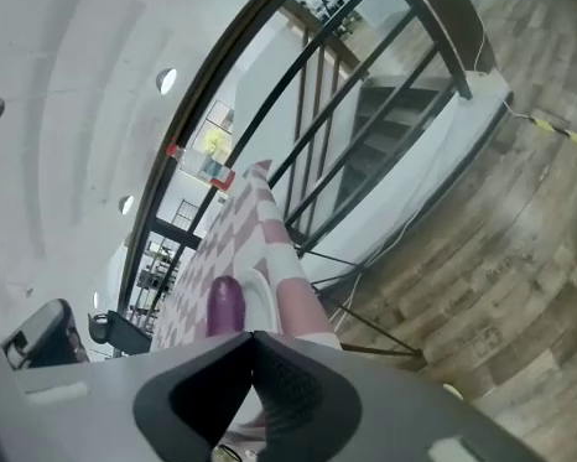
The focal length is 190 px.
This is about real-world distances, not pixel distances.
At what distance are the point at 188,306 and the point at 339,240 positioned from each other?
0.884 meters

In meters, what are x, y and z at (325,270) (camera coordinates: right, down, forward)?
(0.224, 0.237, 1.125)

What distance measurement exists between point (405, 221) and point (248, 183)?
0.797 meters

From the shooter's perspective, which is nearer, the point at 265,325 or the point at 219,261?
the point at 265,325

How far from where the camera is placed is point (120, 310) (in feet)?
3.193

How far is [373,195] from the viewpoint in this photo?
1066 millimetres

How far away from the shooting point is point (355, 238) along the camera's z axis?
1.032 metres

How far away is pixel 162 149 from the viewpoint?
1.819ft

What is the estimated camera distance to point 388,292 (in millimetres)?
856

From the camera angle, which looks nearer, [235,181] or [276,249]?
[276,249]

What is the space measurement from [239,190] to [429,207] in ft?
2.987

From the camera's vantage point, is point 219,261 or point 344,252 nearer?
point 219,261

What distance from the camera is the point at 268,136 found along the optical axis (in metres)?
2.005

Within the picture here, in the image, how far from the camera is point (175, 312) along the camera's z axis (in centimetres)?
60.9

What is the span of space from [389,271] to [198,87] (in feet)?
3.640

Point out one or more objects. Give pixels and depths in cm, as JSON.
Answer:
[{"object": "eggplant", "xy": [224, 302], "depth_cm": 20.8}]

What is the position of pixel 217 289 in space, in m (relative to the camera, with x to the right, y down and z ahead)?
(-0.090, 0.075, 0.221)

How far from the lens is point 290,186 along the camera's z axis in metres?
2.453
